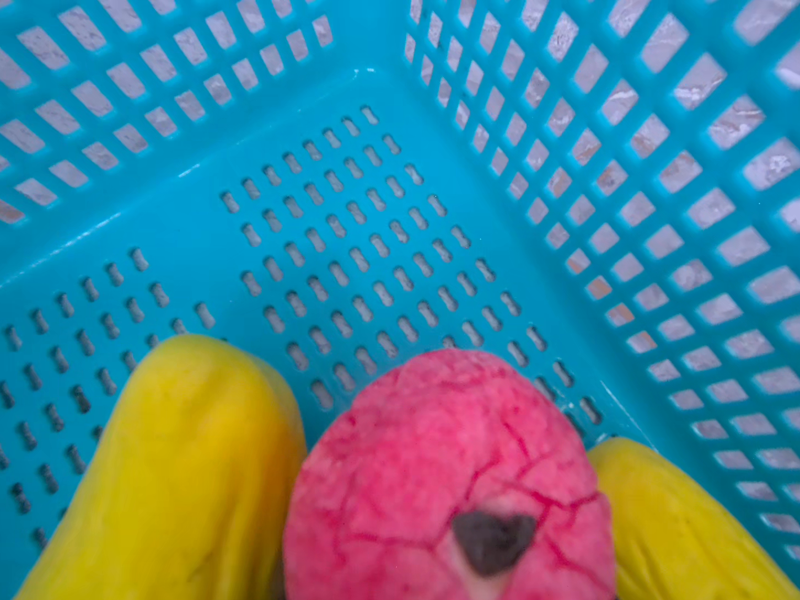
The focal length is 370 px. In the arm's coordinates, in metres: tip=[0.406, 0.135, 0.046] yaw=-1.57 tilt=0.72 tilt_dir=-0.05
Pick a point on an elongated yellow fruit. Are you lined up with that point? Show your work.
Elongated yellow fruit: pixel (153, 580)
Going straight down, the gripper lands at: (436, 534)
Offset right in the picture ≈ -0.053 m
Offset up in the picture ≈ 0.000 m
Picture right, in the arm's axes = (cos(yaw), sin(yaw)) = (cos(-1.57), sin(-1.57)) = (0.001, -1.000)
Picture up, in the arm's axes = (-sin(yaw), cos(yaw)) = (1.000, 0.001)
Move = offset right × picture right + offset up × picture up = -0.053 × (0.001, -1.000) + 0.000 × (1.000, 0.001) = (0.000, 0.053) m
New position = tip + move = (0.406, 0.135) + (0.000, 0.053) = (0.406, 0.188) m
Distance to move = √(0.000² + 0.053²) = 0.053 m
Lined up (within 0.02 m)? 0.053 ≥ 0.02, so no
